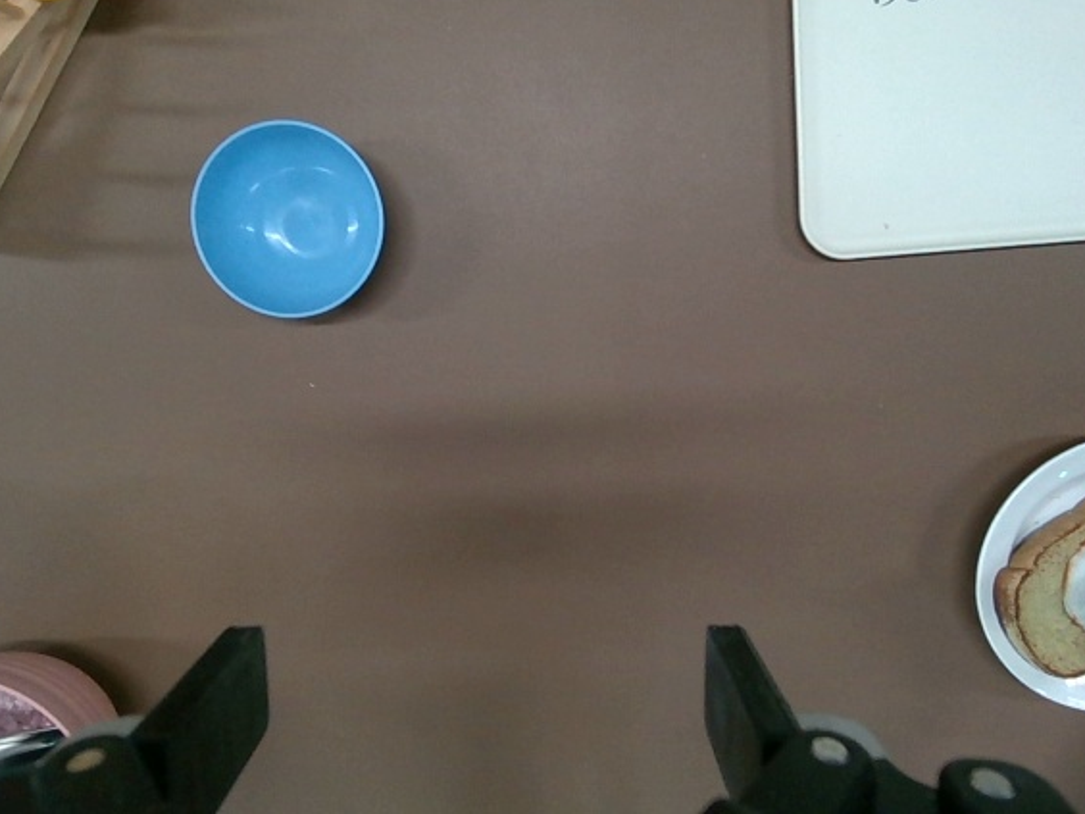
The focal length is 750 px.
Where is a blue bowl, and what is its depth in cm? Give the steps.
Position in the image: (287, 208)
Edge pixels: (216, 148), (357, 288)
Size in pixels = √((357 − 216)² + (288 − 148)²) = 199 px
True size ≈ 13.4 cm
Depth = focal length × true size ÷ size in pixels = 750 × 13.4 ÷ 199 = 50.5 cm
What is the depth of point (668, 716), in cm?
61.1
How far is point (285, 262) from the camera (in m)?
0.56
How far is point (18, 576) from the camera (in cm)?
60.9
